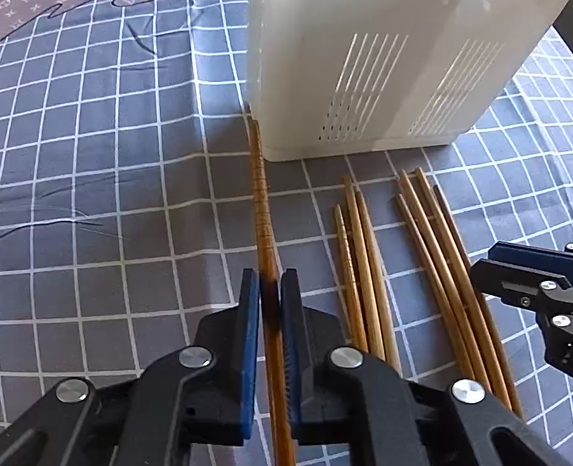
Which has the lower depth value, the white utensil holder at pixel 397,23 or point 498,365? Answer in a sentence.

That's the white utensil holder at pixel 397,23.

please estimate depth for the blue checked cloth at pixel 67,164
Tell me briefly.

0.198 metres from the camera.

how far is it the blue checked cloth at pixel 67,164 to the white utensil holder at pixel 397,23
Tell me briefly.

Best guess: 0.188 metres.

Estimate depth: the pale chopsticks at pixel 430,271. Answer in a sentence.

The pale chopsticks at pixel 430,271 sit about 0.200 metres away.

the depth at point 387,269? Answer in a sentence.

It's roughly 0.201 metres from the lens.

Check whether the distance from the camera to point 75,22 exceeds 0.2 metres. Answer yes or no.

Yes.

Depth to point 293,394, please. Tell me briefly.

Roughly 0.081 metres from the viewpoint.

